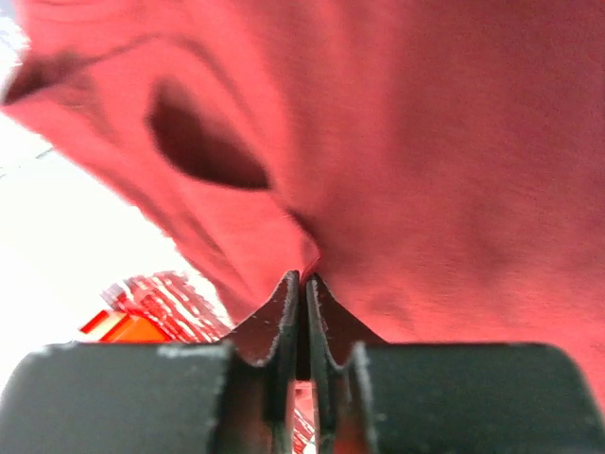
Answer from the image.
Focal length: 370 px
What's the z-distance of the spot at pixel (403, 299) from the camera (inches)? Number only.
5.8
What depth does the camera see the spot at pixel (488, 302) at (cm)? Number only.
12.2
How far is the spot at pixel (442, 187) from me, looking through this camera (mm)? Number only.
107
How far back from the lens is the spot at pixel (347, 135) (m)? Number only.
0.115
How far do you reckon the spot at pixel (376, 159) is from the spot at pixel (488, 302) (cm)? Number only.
6.0
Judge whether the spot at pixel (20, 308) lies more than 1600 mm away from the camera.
no
